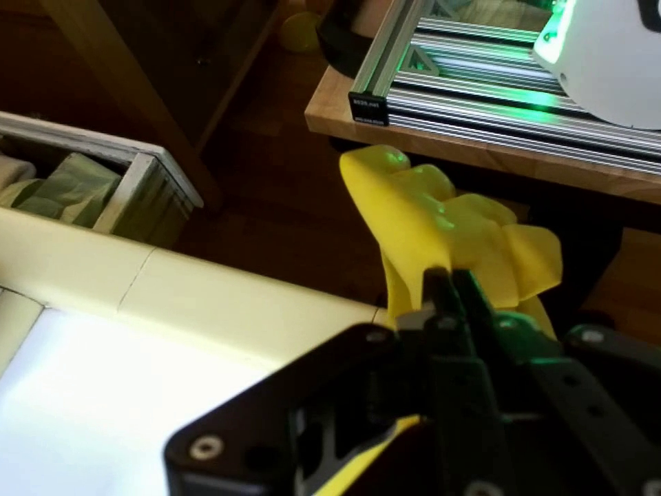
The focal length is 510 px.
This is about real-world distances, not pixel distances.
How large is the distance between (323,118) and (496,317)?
0.426m

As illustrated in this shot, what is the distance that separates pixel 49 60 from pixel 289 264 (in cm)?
69.1

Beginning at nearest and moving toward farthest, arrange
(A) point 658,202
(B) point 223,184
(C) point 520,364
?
(C) point 520,364
(A) point 658,202
(B) point 223,184

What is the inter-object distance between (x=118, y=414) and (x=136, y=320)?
0.216ft

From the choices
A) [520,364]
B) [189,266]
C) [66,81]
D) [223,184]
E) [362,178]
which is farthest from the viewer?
[223,184]

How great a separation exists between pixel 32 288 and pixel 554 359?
13.54 inches

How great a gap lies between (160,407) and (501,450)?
0.291 metres

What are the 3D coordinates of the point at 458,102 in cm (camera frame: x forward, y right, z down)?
(45.8, 11.7, -13.3)

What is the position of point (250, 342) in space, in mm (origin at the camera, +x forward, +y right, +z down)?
(296, -46, 55)

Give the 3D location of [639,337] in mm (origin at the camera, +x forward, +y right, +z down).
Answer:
(1111, 700, 202)

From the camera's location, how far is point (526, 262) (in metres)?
0.197

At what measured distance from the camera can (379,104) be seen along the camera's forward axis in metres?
0.479

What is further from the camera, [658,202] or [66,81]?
[66,81]

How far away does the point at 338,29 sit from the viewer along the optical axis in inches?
21.00

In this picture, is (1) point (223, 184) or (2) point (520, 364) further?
(1) point (223, 184)

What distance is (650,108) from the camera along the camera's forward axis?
39.3 centimetres

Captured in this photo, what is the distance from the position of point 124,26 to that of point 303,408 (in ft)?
3.542

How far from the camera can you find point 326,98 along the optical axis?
0.535 meters

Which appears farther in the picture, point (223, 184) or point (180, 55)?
point (223, 184)

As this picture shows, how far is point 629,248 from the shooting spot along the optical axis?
1206mm

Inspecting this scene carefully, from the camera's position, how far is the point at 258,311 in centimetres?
30.4

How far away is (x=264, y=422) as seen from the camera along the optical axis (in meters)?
0.092

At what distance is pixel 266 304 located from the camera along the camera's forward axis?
30.5 cm
